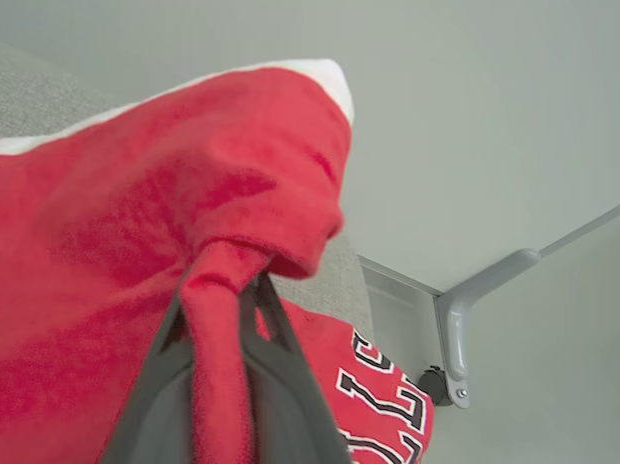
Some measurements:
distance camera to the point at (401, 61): 23.4 in
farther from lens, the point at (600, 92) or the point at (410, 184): the point at (410, 184)
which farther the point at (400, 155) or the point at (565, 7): the point at (400, 155)
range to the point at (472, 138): 27.1 in
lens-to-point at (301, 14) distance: 21.4 in
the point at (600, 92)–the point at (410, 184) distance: 9.3 in
